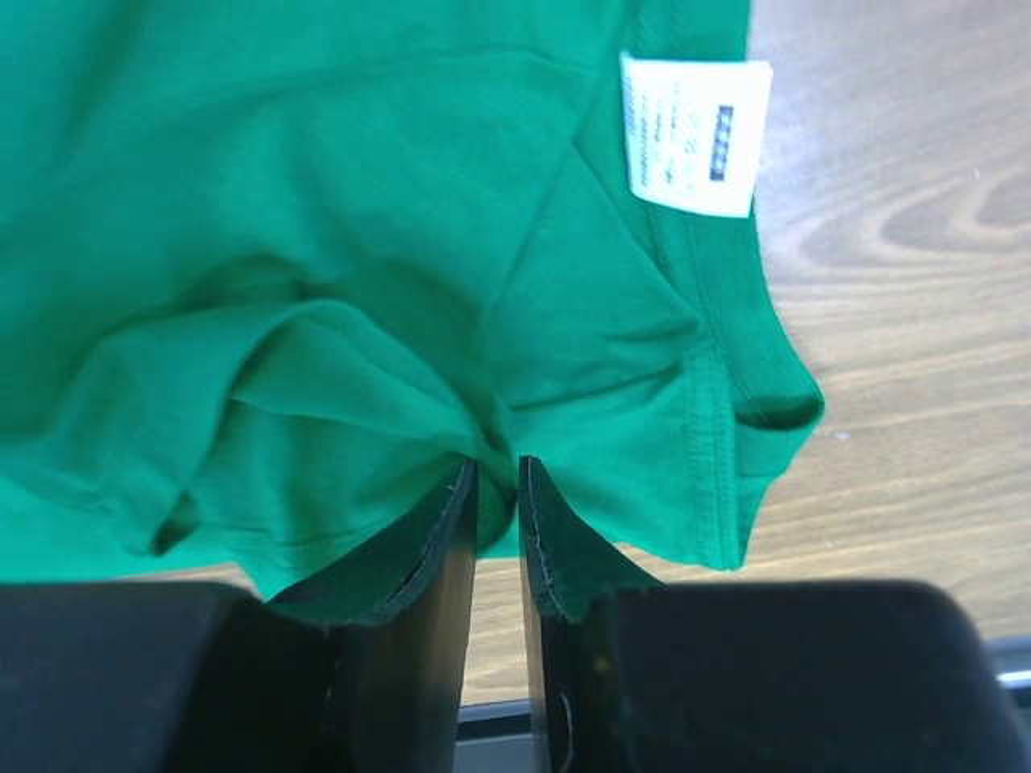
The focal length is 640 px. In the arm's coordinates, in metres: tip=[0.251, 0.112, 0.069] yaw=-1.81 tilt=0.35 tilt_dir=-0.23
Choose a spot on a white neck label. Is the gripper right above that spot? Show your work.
White neck label: pixel (696, 113)
Where the gripper would land: (499, 412)
Offset right in the picture ≈ 0.044 m
Offset up in the picture ≈ 0.074 m
Picture right, in the arm's axes = (cos(yaw), sin(yaw)) = (cos(-1.81), sin(-1.81)) = (-0.237, -0.972)
Picture up, in the arm's axes = (-sin(yaw), cos(yaw)) = (0.972, -0.237)
Move = offset right × picture right + offset up × picture up = 0.044 × (-0.237, -0.972) + 0.074 × (0.972, -0.237) = (0.061, -0.060) m
Target = tip + move = (0.251, 0.112) + (0.061, -0.060) = (0.312, 0.052) m
Distance to move = √(0.061² + (-0.060)²) = 0.086 m
Lined up (within 0.02 m)? 0.086 ≥ 0.02, so no
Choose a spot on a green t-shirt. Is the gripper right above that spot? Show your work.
Green t-shirt: pixel (331, 250)
Where the gripper would land: (499, 412)
Offset right in the picture ≈ -0.039 m
Offset up in the picture ≈ 0.045 m
Picture right, in the arm's axes = (cos(yaw), sin(yaw)) = (cos(-1.81), sin(-1.81)) = (-0.237, -0.972)
Picture up, in the arm's axes = (-sin(yaw), cos(yaw)) = (0.972, -0.237)
Move = offset right × picture right + offset up × picture up = -0.039 × (-0.237, -0.972) + 0.045 × (0.972, -0.237) = (0.053, 0.027) m
Target = tip + move = (0.251, 0.112) + (0.053, 0.027) = (0.304, 0.139) m
Distance to move = √(0.053² + 0.027²) = 0.059 m
Lined up (within 0.02 m)? 0.059 ≥ 0.02, so no
